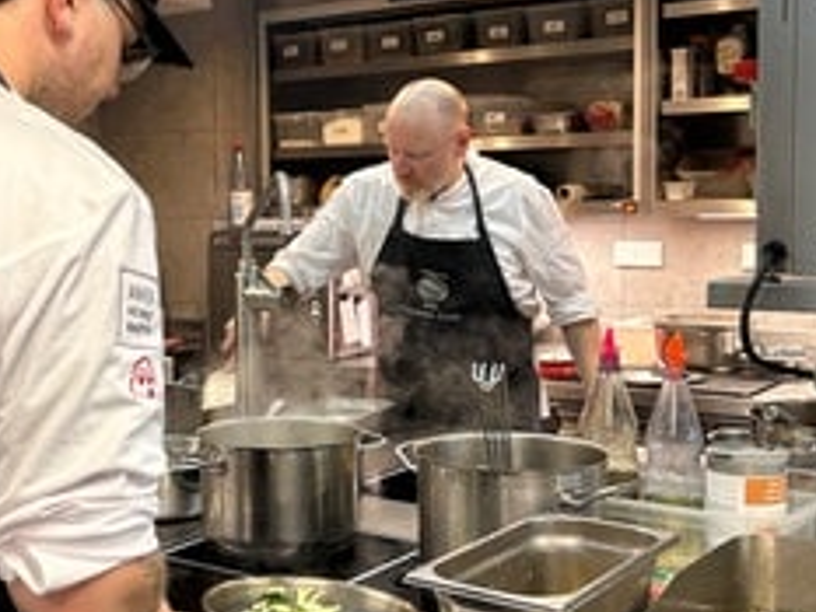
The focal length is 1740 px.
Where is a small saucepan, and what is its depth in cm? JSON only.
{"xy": [351, 603], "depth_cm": 202.7}
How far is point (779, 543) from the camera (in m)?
2.040
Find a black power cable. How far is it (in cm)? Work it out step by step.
Position in the image: (765, 274)
Edges: (765, 243), (765, 368)
Size in the image = 368 - 243 = 125 px
Real size ≈ 15.3 cm
Distance from the camera = focal length · real size / size in the image = 1740 · 15.3 / 125 = 213.0 cm
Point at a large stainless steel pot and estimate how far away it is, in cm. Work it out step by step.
Position in the image: (495, 480)
Edges: (418, 498), (607, 459)
Size in the image = √((607 - 418)² + (498 - 459)²) = 193 px
Real size ≈ 23.4 cm
Distance from the camera = focal length · real size / size in the image = 1740 · 23.4 / 193 = 211.0 cm
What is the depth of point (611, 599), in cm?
177.6
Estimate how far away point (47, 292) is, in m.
1.486
